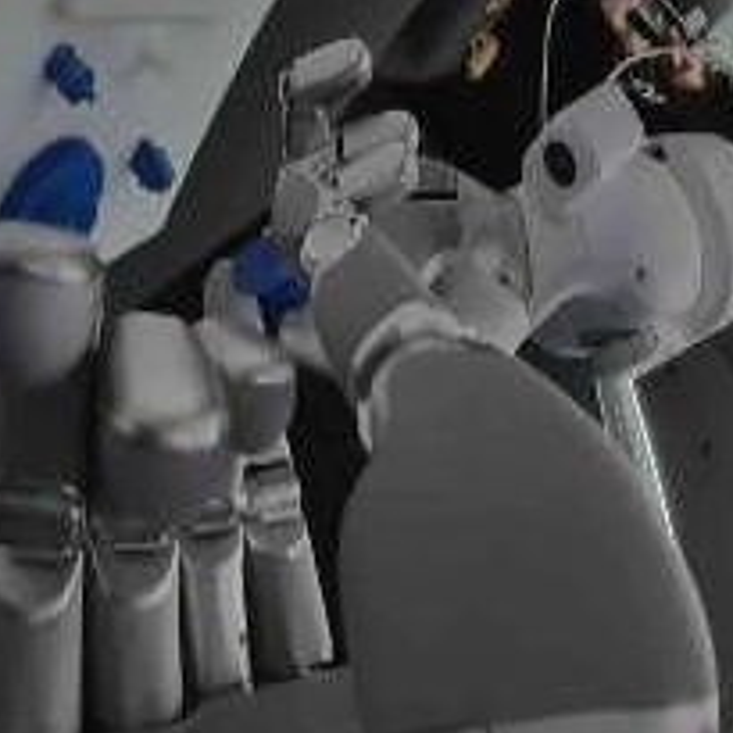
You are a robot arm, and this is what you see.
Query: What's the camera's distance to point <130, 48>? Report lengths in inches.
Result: 7.1
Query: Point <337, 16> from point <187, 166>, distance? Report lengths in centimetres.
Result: 17.7
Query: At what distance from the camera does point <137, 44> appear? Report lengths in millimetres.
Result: 182
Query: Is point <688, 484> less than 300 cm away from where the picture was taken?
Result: Yep
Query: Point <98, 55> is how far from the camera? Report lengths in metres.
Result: 0.164
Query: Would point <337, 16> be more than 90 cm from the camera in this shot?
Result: Nope
